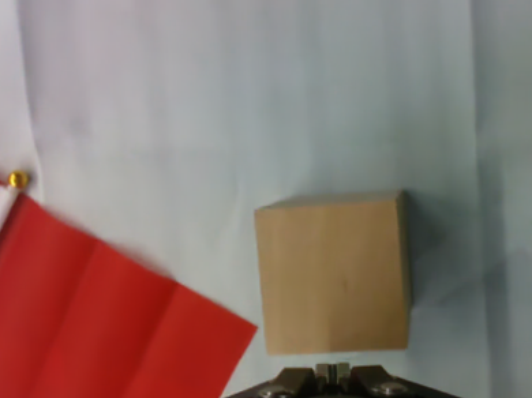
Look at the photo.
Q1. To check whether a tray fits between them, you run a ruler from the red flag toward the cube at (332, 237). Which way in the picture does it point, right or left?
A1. Right

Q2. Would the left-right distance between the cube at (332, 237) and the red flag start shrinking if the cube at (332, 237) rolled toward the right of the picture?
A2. No

